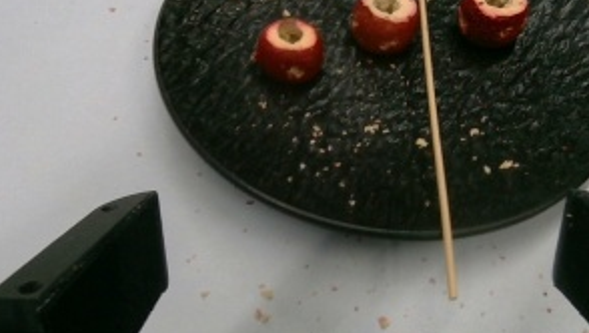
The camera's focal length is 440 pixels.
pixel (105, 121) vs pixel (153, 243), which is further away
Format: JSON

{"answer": "pixel (105, 121)"}

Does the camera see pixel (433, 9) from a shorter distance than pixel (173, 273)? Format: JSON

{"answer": false}

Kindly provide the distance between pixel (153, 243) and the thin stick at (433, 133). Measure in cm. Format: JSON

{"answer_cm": 12.8}

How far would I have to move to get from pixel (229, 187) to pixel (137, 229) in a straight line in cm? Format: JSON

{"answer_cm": 9.7}

